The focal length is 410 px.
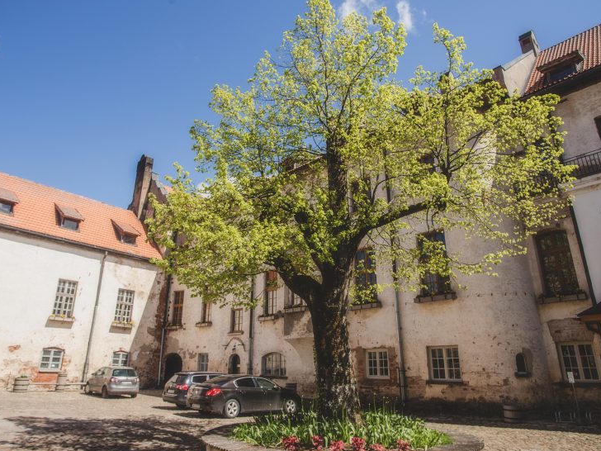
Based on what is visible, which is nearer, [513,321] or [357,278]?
[513,321]

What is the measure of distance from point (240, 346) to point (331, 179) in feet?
50.2

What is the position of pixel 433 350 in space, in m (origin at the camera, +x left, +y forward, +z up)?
(-5.15, 16.10, -4.85)

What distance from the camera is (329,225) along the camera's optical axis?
9.77 metres

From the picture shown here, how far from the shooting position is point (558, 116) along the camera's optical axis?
15.6 m

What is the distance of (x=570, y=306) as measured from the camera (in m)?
14.0

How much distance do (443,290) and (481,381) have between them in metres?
3.40

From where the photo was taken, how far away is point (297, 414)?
9554 millimetres

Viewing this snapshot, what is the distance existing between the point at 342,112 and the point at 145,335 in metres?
22.8

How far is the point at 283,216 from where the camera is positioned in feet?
32.5

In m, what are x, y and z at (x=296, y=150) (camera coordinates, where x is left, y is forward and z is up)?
(0.11, 10.72, 2.00)

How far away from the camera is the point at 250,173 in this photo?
1045cm

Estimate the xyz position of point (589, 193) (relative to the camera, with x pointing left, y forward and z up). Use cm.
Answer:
(-972, 1386, 109)

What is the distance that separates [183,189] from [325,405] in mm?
5903

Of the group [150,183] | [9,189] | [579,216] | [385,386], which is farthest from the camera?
[150,183]

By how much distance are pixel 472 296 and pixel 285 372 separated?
10195 mm

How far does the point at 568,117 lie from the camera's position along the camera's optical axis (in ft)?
50.6

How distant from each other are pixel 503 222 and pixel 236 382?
1157 centimetres

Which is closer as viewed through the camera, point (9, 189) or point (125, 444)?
point (125, 444)

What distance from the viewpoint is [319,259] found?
921 centimetres

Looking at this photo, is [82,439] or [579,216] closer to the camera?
[82,439]

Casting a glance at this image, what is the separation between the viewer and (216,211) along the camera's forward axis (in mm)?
9840

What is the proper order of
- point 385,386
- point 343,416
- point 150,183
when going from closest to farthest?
point 343,416 → point 385,386 → point 150,183
